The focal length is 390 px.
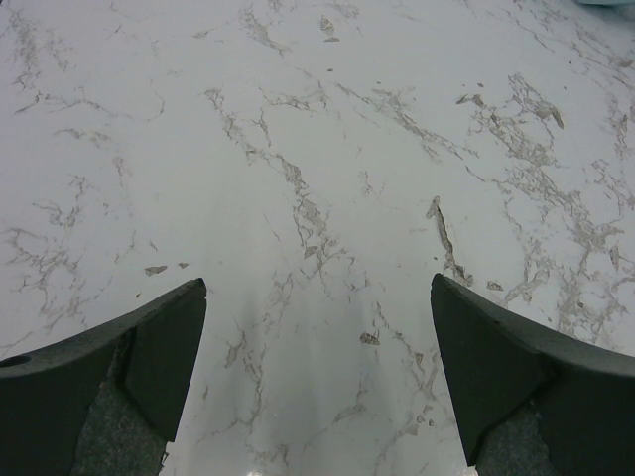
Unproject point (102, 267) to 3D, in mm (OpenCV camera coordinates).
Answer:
(-129, 16, 226)

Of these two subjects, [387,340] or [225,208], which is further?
[225,208]

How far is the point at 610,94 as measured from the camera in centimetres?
30.0

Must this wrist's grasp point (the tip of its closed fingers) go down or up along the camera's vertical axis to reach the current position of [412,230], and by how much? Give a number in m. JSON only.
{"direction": "up", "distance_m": 0.024}

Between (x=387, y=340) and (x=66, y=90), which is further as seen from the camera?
(x=66, y=90)

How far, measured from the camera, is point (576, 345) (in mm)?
83

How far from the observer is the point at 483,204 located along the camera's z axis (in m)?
0.25

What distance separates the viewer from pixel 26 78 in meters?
0.30

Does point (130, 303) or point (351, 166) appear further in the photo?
point (351, 166)

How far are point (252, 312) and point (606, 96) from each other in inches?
12.29

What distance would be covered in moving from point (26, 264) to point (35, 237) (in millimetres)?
18

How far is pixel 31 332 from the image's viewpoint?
0.680 ft

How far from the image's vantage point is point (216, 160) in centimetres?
26.4

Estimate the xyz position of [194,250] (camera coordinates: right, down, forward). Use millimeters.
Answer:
(-76, 6, 232)

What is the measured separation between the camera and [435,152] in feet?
0.89

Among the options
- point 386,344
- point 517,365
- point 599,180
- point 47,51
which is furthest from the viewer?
point 47,51

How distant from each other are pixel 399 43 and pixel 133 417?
33.2 cm

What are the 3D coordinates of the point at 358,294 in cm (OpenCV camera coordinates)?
(2.0, 3.1, 22.0)

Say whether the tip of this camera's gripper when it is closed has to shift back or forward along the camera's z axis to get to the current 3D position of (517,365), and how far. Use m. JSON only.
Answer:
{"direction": "back", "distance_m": 0.066}

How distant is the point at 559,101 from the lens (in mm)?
295

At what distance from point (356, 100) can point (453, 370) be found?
0.734ft

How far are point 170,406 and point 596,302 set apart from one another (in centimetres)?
22.7

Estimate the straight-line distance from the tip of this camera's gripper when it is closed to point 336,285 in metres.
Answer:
0.07

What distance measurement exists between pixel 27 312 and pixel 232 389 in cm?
12.4

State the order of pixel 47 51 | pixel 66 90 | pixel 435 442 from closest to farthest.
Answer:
pixel 435 442, pixel 66 90, pixel 47 51

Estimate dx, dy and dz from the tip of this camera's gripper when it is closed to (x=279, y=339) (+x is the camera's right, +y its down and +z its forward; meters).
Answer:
(-0.022, 0.035, 0.058)

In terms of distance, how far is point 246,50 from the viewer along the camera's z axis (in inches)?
12.57
